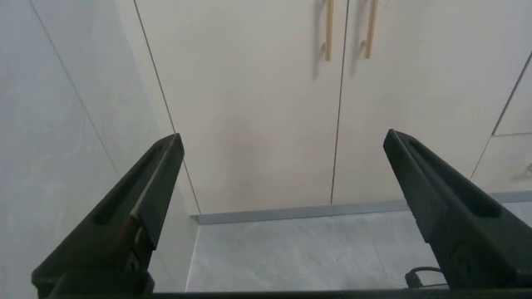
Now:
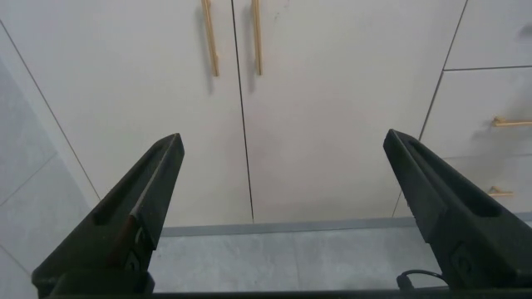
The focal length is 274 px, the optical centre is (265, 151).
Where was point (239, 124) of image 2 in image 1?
[336, 107]
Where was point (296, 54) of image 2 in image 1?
[399, 38]
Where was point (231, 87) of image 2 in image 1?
[336, 71]
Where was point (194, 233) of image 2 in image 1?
[269, 218]
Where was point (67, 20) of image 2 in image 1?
[201, 12]
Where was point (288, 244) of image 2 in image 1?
[359, 225]
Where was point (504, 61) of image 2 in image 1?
out of view
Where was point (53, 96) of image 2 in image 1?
[171, 85]
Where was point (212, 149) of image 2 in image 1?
[307, 131]
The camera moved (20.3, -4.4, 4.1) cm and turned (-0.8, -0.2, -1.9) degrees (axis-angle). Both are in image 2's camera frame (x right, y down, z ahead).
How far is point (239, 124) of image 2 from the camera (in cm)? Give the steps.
In image 1: (336, 107)
Lens distortion: small
With the camera's turn undone = (336, 107) rotated by (0.8, 0.2, 1.9) degrees = (339, 105)
Parallax in x = 339 - 239 = 100 px
Pixels from centre = 339 - 265 = 74 px
Depth = (focal length * move right - pixels from centre * move ahead) / parallax = (274 * 20.3 - 74 * 4.1) / 100 = (5562.2 - 303.4) / 100 = 5258.8 / 100 = 52.6 cm
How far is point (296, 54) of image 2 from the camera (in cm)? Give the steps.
In image 1: (399, 38)
Lens distortion: small
With the camera's turn undone = (399, 38) rotated by (0.8, 0.2, 1.9) degrees = (405, 38)
Parallax in x = 405 - 296 = 109 px
Pixels from centre = 405 - 265 = 140 px
Depth = (focal length * move right - pixels from centre * move ahead) / parallax = (274 * 20.3 - 140 * 4.1) / 109 = (5562.2 - 574) / 109 = 4988.2 / 109 = 45.8 cm
